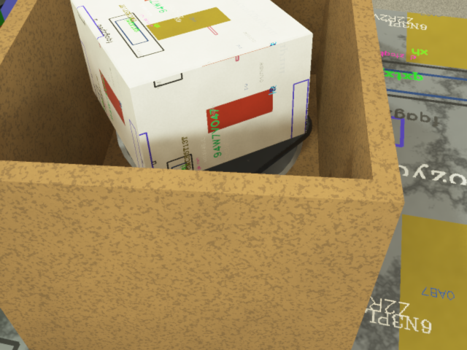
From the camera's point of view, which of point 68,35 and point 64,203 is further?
point 68,35

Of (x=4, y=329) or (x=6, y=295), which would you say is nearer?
(x=6, y=295)

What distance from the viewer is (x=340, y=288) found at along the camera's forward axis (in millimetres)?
266

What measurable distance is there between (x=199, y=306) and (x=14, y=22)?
0.600 feet

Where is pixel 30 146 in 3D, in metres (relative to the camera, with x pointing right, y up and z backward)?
(-0.116, 0.016, -0.313)

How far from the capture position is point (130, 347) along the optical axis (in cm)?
33.8

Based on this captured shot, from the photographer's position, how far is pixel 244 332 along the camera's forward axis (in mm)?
311

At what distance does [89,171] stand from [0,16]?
0.273 m

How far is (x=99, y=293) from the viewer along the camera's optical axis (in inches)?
11.37

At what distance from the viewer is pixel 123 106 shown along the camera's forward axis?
0.262 m

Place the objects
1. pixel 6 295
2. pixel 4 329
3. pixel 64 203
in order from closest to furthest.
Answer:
pixel 64 203 → pixel 6 295 → pixel 4 329

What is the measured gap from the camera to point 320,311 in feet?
0.936

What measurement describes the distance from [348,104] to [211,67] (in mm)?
92

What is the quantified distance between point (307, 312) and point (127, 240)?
10.4 cm

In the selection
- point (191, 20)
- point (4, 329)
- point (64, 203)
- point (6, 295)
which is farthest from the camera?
point (4, 329)

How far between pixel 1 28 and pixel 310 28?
281mm

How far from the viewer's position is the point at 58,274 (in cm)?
27.7

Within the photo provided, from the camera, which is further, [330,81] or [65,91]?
[330,81]

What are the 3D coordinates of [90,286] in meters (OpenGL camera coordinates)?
(-0.074, -0.058, -0.284)

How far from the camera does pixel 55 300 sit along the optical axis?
0.298 m

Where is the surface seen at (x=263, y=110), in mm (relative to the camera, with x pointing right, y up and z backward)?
(15, 33, -278)

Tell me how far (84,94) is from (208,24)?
161mm

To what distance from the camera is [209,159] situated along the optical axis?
28.1 centimetres
